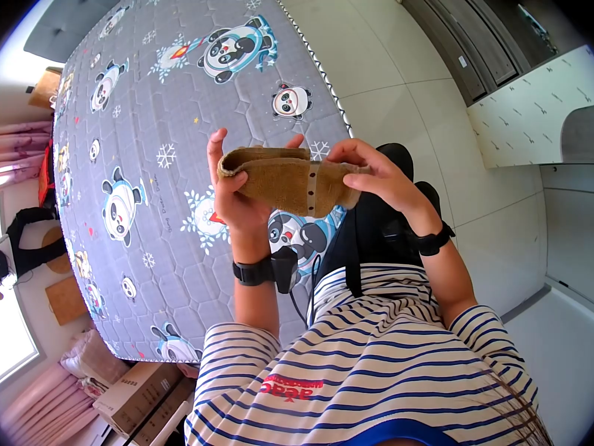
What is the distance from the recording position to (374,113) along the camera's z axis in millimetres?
2378

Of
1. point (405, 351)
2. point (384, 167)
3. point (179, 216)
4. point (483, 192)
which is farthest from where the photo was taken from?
point (483, 192)

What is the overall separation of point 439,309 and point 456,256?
0.107 m

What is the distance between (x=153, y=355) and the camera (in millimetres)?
742

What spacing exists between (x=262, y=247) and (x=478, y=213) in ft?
3.846

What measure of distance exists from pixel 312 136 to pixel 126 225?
725 mm

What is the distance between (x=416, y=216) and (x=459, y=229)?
969 mm

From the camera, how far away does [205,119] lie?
591 mm

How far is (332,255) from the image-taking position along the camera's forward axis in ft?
1.633

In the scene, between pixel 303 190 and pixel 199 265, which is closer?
pixel 303 190

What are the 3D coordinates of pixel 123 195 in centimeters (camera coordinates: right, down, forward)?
(-64.3, -11.7, 66.9)

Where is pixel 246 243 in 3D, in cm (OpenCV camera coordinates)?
(-6.9, 2.7, 30.3)

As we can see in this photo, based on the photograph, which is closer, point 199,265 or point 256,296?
point 256,296

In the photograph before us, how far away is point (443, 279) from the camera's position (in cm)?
30.0

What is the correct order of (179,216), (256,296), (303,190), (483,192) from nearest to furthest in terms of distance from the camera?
(303,190)
(256,296)
(179,216)
(483,192)

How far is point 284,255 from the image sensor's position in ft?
1.040

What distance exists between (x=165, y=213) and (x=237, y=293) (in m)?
0.474

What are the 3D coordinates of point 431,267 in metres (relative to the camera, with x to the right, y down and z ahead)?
(0.214, 0.067, 0.313)

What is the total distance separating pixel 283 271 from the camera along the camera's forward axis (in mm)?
321

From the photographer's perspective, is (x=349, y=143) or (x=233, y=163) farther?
(x=349, y=143)

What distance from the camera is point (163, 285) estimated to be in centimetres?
68.1

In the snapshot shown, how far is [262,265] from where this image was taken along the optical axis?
1.065ft

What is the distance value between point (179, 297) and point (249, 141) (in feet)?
1.810
